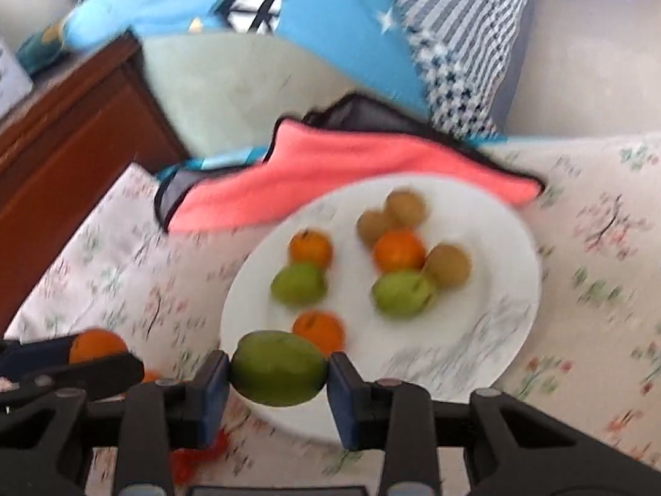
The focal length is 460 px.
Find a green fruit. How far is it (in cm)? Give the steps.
Location: (399, 295)
Edge pixels: (371, 294), (435, 294)
Apparent size = 435 - 371 = 64 px
Actual size ≈ 3.6 cm
Depth = focal length × actual size / apparent size = 460 × 3.6 / 64 = 25.9 cm
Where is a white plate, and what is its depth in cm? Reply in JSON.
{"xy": [457, 347], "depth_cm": 22.8}
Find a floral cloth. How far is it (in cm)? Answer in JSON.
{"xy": [647, 347], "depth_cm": 17.8}
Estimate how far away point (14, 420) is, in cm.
7.4
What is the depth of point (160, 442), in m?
0.07
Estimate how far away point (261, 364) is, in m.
0.13
